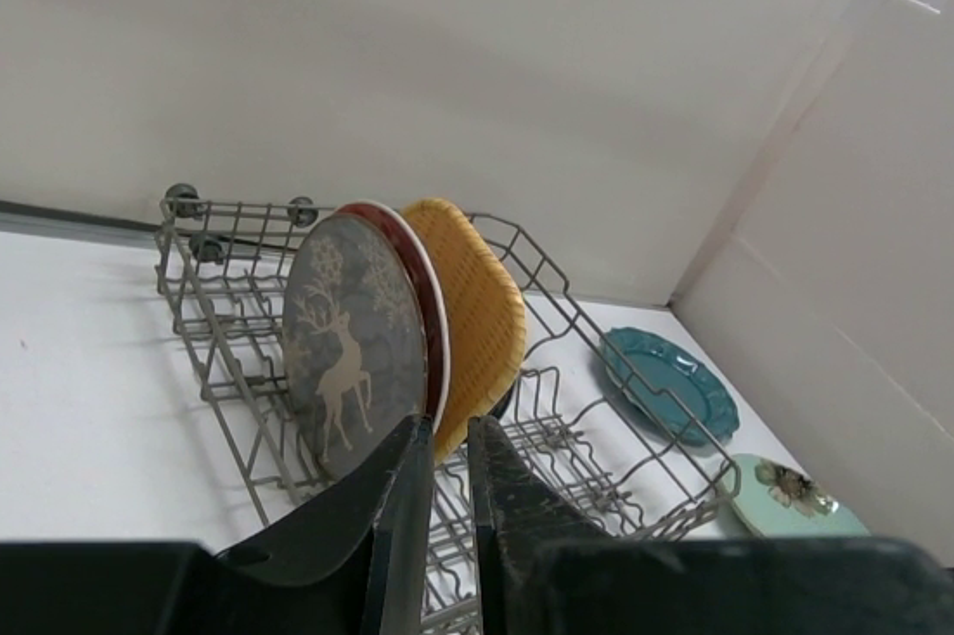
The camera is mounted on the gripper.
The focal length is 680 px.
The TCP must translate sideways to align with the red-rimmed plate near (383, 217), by 58 mm to the left.
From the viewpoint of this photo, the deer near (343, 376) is 507 mm away.
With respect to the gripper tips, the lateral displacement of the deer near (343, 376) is 91 mm to the left.
